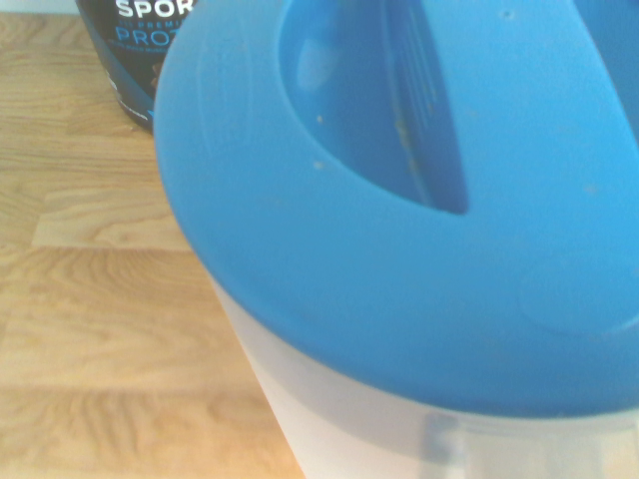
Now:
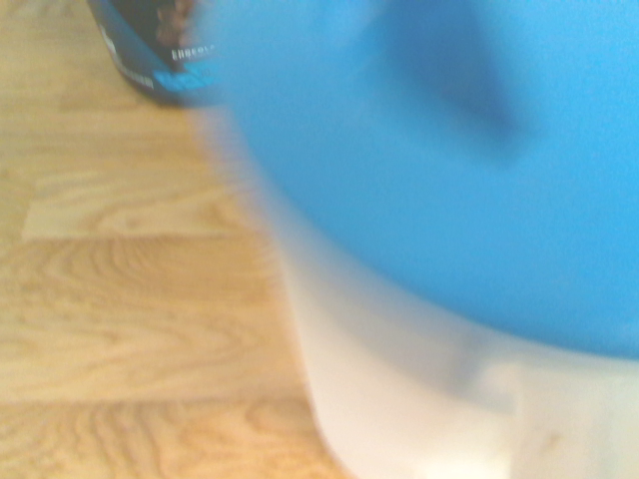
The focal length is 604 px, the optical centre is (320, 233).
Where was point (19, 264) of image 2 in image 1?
[28, 269]
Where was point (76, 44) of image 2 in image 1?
[83, 71]
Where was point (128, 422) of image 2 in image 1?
[112, 407]
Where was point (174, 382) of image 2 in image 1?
[151, 376]
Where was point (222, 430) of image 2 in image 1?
[188, 417]
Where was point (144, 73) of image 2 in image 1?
[140, 111]
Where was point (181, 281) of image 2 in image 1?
[162, 291]
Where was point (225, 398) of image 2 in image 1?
[192, 391]
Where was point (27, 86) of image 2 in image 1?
[39, 108]
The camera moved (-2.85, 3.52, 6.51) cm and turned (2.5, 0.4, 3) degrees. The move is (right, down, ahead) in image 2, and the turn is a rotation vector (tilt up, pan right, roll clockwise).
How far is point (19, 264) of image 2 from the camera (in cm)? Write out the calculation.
Same point in image 1: (28, 269)
Lens distortion: small
Corrected for the turn = (28, 269) rotated by (-2.5, -0.4, -3) degrees = (25, 311)
Shift in y = 311 - 264 = 47 px
Pixels from centre = 311 - 233 = 78 px
Depth = (focal length * move down - pixels from centre * move ahead) / shift = (604 * 3.52 - 78 * 6.51) / 47 = (2126.08 - 507.78) / 47 = 1618.3 / 47 = 34.4 cm
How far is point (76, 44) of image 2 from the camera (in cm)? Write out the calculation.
Same point in image 1: (83, 71)
Lens distortion: small
Corrected for the turn = (83, 71) rotated by (-2.5, -0.4, -3) degrees = (73, 111)
Shift in y = 111 - 44 = 67 px
Pixels from centre = 111 - 233 = -122 px
Depth = (focal length * move down - pixels from centre * move ahead) / shift = (604 * 3.52 - (-122) * 6.51) / 67 = (2126.08 - (-794.22)) / 67 = 2920.3 / 67 = 43.6 cm
